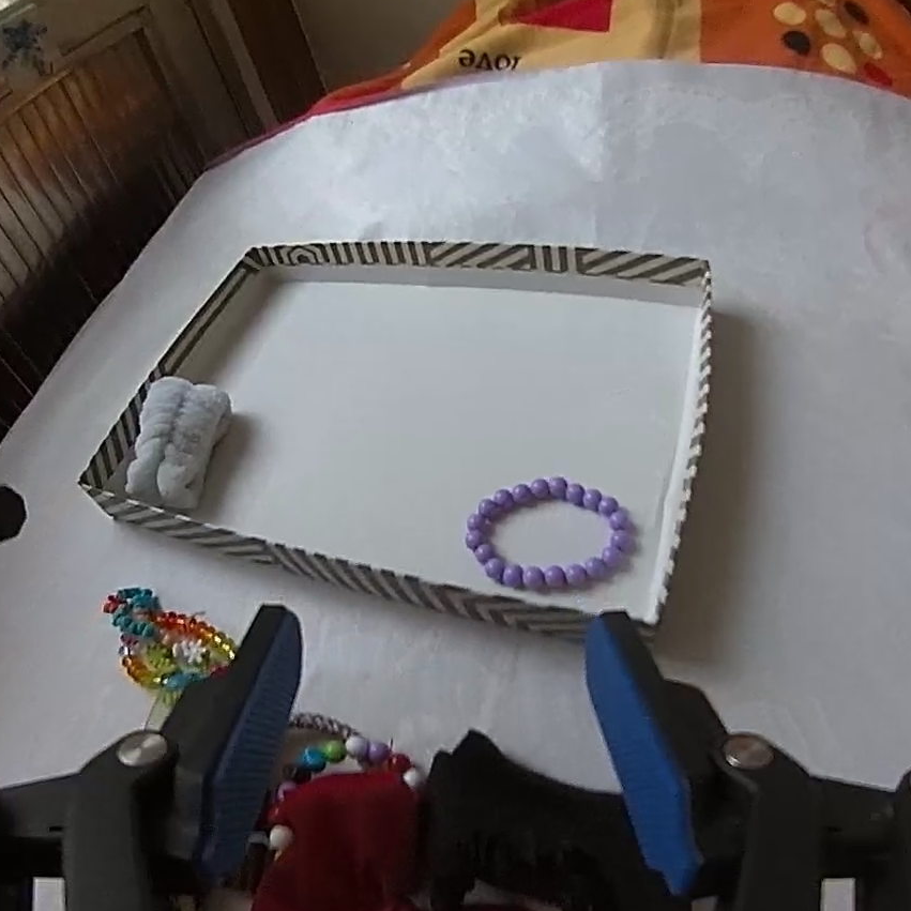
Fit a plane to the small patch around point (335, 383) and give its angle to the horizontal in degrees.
~1°
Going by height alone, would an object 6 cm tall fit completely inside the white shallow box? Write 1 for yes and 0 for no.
0
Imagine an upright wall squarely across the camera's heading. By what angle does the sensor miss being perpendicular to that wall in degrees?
~39°
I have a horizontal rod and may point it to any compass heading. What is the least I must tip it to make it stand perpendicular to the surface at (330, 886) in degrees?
~74°
